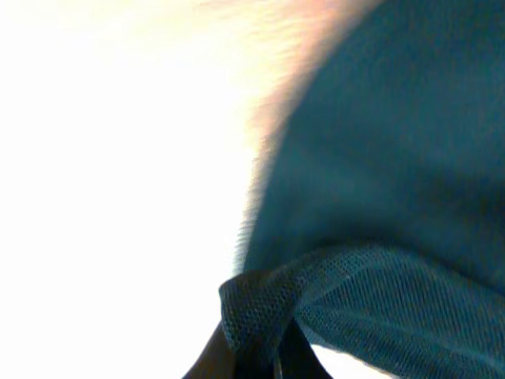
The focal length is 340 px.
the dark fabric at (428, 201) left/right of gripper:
Right.
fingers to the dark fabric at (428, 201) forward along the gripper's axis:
0.044 meters.
